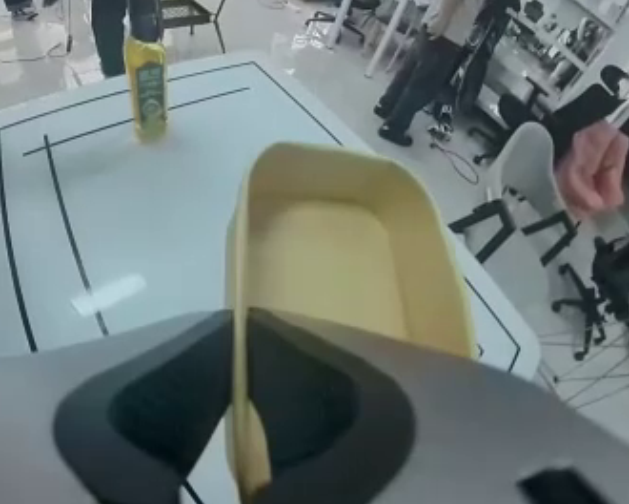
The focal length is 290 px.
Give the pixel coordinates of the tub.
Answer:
(353, 260)

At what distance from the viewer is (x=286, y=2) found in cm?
257.4

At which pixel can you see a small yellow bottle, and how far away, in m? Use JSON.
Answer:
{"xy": [145, 81], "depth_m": 0.259}

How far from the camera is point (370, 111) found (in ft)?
6.62

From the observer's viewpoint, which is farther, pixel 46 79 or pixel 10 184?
pixel 46 79

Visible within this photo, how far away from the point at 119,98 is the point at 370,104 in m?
2.08

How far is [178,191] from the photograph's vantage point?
13.19 inches

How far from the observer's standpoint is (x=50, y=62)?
1.17 m

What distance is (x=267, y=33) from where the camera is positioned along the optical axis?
2114 mm

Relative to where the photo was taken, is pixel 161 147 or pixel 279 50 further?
pixel 279 50

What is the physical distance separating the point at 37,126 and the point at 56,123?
32 millimetres

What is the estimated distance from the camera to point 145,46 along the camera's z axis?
22.3 centimetres

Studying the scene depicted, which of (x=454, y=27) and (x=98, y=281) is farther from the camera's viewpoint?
(x=454, y=27)

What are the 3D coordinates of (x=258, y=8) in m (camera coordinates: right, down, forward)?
(-0.484, -2.582, 2.321)

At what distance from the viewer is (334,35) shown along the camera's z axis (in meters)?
2.18

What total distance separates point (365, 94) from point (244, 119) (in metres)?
2.04

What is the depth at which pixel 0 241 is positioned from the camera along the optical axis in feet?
0.70

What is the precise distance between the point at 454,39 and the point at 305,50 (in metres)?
1.41

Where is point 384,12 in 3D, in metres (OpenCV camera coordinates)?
(0.835, -2.262, 2.243)
